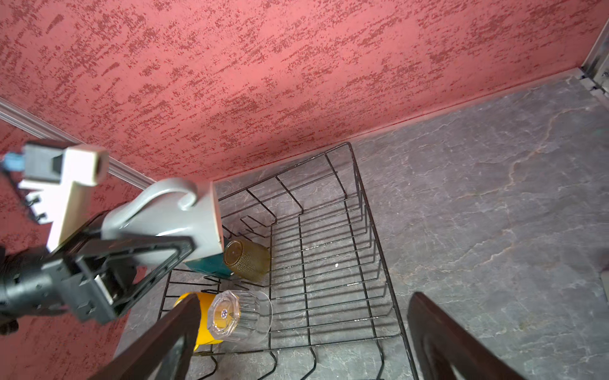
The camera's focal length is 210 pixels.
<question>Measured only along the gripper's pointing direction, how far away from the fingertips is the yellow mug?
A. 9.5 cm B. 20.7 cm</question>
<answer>B</answer>
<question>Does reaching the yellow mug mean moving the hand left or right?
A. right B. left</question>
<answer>B</answer>
